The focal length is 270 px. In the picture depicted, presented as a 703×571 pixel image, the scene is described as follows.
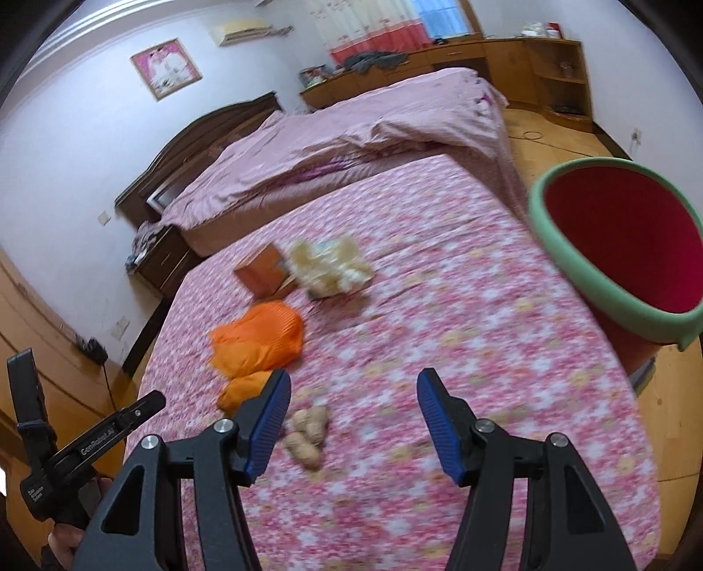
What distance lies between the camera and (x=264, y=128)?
2.059 meters

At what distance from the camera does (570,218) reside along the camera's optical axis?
0.257m

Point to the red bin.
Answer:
(624, 251)

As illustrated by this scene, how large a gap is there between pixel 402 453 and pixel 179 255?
192.0cm

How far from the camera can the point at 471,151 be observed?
1.848 feet

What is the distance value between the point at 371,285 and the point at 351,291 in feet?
0.085

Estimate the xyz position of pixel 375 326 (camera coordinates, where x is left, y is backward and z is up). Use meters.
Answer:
(-0.018, -0.218, -0.017)

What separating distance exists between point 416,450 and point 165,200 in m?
2.276

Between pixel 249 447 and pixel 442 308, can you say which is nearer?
pixel 249 447

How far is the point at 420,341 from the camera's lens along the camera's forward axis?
192mm

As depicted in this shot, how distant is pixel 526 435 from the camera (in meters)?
0.118

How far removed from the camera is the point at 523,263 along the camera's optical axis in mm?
188

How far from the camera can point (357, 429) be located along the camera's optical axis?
168mm

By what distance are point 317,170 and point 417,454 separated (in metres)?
0.931

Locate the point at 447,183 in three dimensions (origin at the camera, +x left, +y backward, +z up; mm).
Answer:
(-122, -309, 158)

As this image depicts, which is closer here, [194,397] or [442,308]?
[442,308]

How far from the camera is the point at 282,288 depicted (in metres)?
0.293

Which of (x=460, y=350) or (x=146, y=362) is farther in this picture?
(x=146, y=362)
